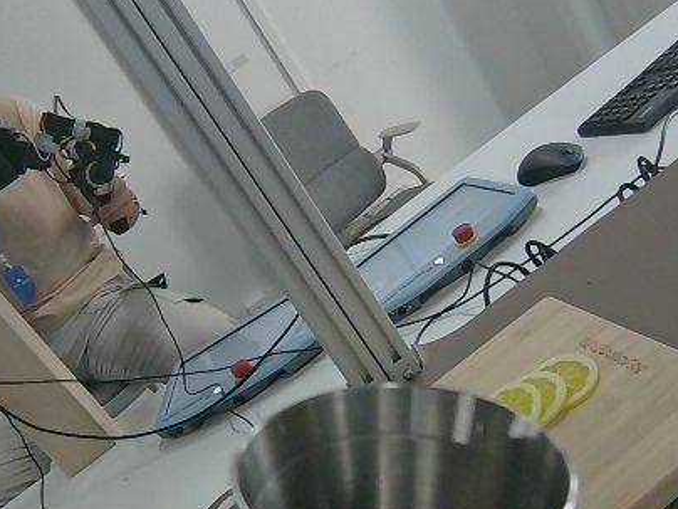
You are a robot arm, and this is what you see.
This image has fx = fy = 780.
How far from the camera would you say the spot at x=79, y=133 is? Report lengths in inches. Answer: Approx. 48.5 inches.
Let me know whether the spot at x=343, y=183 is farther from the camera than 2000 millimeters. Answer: Yes.
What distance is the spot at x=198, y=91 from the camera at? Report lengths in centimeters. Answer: Approx. 59.7 centimeters.
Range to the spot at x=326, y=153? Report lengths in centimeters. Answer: Approx. 255.6 centimeters.
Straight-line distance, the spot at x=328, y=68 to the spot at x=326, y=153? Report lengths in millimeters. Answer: Approx. 324 millimeters.
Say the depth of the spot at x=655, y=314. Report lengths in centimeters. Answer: Approx. 59.1 centimeters.
